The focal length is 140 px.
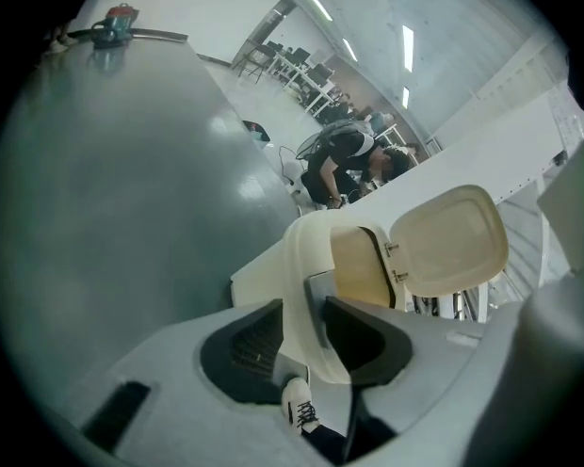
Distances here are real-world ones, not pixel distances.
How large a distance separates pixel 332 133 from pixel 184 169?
106.6 centimetres

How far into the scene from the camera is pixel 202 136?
0.551 metres

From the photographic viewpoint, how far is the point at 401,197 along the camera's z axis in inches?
16.40

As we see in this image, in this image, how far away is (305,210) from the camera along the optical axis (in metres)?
1.380

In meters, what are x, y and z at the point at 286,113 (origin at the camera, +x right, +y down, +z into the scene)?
(-0.125, -2.334, 2.282)

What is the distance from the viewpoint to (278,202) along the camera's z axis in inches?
28.34

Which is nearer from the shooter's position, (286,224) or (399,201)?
(399,201)

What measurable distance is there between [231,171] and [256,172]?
14.1 cm

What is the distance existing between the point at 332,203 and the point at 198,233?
99.0cm

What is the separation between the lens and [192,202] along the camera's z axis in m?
0.437

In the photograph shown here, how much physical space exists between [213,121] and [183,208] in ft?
1.916

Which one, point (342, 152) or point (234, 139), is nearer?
point (234, 139)

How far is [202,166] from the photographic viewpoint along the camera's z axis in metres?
0.510

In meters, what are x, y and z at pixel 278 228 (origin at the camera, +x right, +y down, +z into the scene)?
(-0.063, -0.024, 0.657)

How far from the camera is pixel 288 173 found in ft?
4.558

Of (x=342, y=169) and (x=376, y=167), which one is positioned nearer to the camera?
(x=376, y=167)

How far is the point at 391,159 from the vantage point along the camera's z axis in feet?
2.501

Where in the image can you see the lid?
[451,241]
